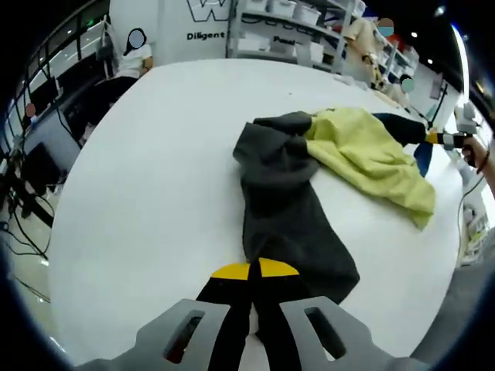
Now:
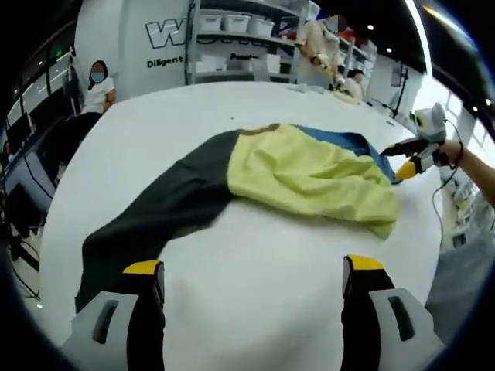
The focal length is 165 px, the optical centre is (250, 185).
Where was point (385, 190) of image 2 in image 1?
[428, 184]
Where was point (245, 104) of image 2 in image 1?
[300, 85]
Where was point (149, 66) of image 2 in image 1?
[189, 38]
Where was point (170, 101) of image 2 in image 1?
[222, 69]
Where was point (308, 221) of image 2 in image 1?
[368, 198]
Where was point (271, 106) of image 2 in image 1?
[324, 91]
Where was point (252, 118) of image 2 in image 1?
[310, 98]
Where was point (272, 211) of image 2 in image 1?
[341, 183]
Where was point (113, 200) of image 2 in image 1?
[169, 149]
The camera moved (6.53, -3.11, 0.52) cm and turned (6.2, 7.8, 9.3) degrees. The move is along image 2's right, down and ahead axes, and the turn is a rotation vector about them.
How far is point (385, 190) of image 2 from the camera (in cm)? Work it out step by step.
Same point in image 1: (428, 184)
Lens distortion: too large to triangulate
Depth by eye ~ 18.4 cm
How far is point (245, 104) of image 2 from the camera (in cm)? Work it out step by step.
Same point in image 1: (300, 85)
Lens distortion: too large to triangulate
Depth by eye ~ 50.6 cm
